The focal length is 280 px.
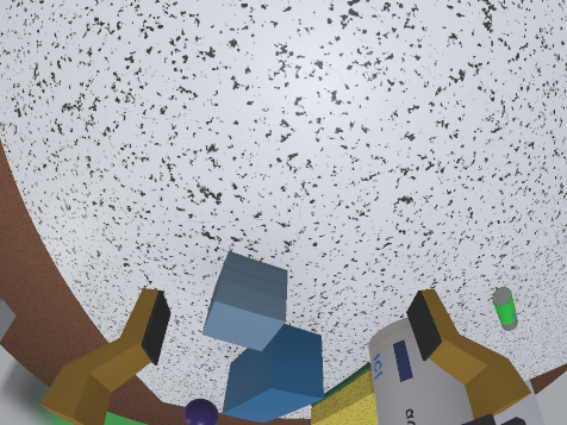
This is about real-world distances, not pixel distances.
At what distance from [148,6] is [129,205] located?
0.287 ft

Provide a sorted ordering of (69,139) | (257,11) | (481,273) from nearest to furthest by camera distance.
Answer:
(257,11), (69,139), (481,273)

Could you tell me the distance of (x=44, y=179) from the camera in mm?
114

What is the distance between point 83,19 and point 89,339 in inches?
88.67

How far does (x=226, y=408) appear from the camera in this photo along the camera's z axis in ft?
0.534

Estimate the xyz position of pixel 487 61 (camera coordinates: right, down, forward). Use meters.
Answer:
(0.077, -0.057, 0.077)

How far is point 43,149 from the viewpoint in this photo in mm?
104

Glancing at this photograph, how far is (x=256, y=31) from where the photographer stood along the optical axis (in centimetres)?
8.0

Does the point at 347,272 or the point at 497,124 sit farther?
the point at 347,272

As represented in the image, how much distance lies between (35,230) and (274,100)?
151.9 centimetres

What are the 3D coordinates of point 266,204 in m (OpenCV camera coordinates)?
(-0.007, -0.003, 0.117)

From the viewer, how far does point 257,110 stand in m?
0.095

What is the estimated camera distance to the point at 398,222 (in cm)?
12.0

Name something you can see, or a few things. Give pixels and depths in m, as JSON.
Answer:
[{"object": "cube", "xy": [247, 302], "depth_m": 0.113}, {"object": "block", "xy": [276, 376], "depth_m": 0.134}, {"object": "ball", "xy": [200, 414], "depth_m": 0.238}, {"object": "battery", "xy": [505, 308], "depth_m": 0.137}, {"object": "sponge", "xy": [348, 404], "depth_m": 0.191}]

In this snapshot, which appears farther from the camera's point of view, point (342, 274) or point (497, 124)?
point (342, 274)

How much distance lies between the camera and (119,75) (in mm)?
87

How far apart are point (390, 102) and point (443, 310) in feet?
0.273

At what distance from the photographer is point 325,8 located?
75 millimetres
